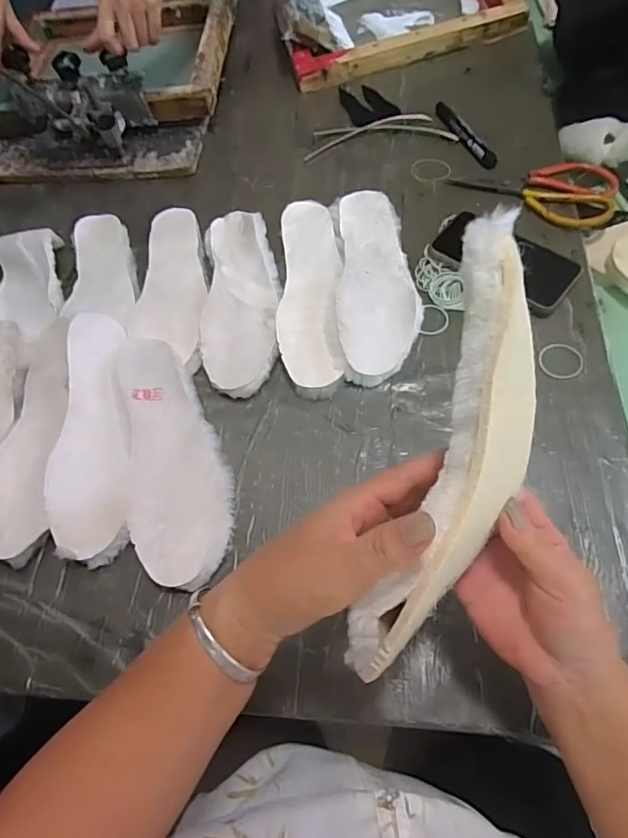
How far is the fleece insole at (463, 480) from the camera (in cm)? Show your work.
Edges: (514, 208), (370, 683)
Physical size ≈ 26.7 cm
Apparent size = √((514 - 370)² + (683 - 208)²) = 496 px
Focal length ≈ 510 px
Depth = focal length × physical size / apparent size = 510 × 26.7 / 496 = 27.5 cm
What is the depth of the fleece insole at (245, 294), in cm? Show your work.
Edges: (246, 211), (236, 398)
Physical size ≈ 22.2 cm
Apparent size = √((246 - 236)² + (398 - 211)²) = 187 px
Depth = focal length × physical size / apparent size = 510 × 22.2 / 187 = 60.5 cm
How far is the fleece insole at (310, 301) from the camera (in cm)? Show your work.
Edges: (306, 201), (311, 399)
Physical size ≈ 22.8 cm
Apparent size = √((311 - 306)² + (399 - 201)²) = 198 px
Depth = focal length × physical size / apparent size = 510 × 22.8 / 198 = 58.7 cm
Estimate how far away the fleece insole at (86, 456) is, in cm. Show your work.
Edges: (91, 312), (91, 569)
Physical size ≈ 26.5 cm
Apparent size = 569 - 312 = 257 px
Depth = focal length × physical size / apparent size = 510 × 26.5 / 257 = 52.6 cm
